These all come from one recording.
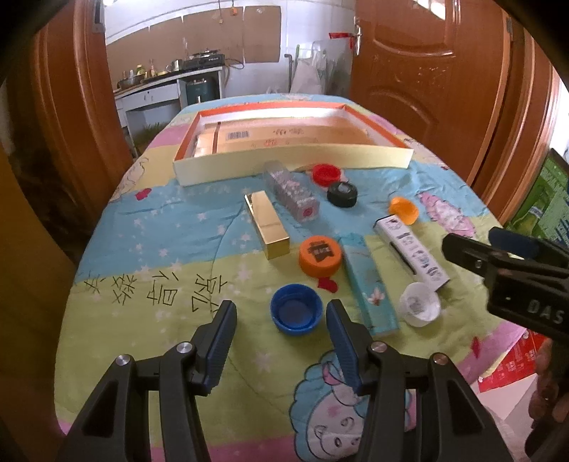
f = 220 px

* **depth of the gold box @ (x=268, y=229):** 6.2 inches.
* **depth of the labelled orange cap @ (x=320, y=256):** 5.8 inches.
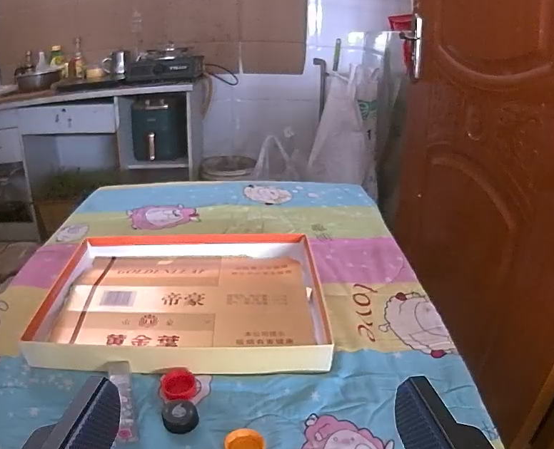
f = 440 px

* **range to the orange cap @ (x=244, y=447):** 11.9 inches.
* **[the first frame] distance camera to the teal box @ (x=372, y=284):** 5.3 inches.
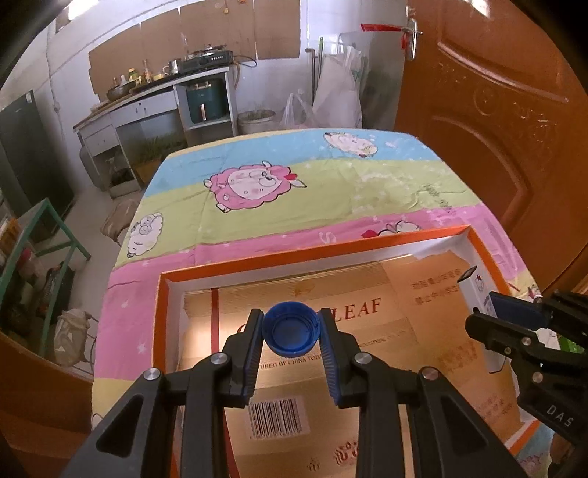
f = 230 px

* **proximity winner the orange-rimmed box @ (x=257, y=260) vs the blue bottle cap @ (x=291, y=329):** The blue bottle cap.
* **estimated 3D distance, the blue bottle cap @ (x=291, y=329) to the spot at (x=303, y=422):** 2.8 inches.
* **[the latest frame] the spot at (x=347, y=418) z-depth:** 4.7 inches.
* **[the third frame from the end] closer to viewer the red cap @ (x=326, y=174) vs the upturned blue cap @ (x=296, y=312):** The upturned blue cap.
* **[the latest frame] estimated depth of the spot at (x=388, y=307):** 6.6 inches.
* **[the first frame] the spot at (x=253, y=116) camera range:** 14.4 inches.
